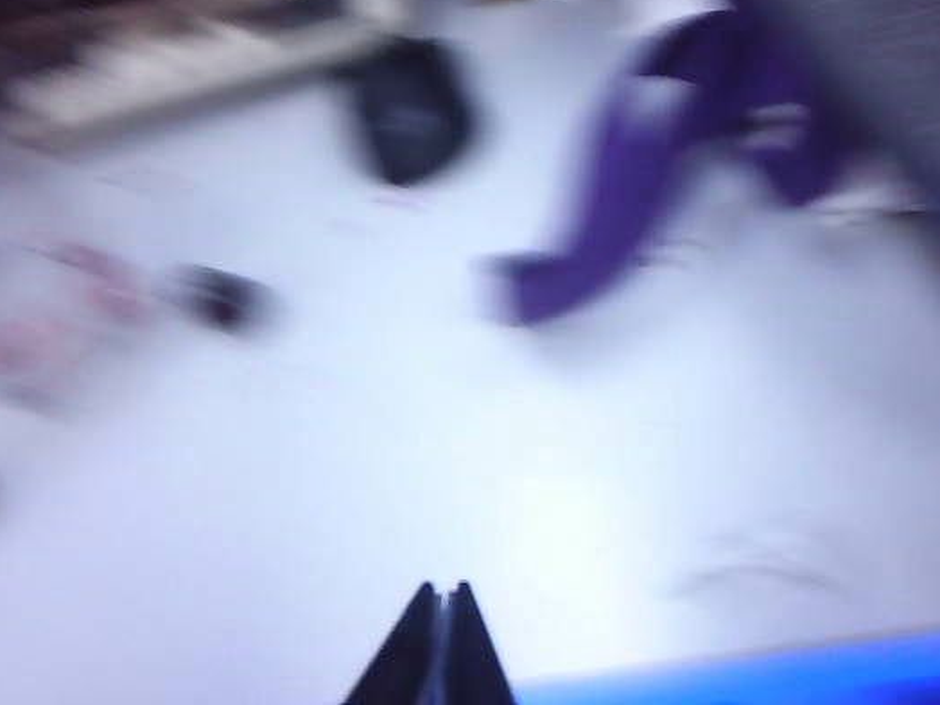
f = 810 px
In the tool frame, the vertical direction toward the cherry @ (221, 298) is down.
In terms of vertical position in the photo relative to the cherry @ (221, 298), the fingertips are further down.
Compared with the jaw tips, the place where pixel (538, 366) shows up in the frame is higher.
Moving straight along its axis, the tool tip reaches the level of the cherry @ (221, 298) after 0.219 m.
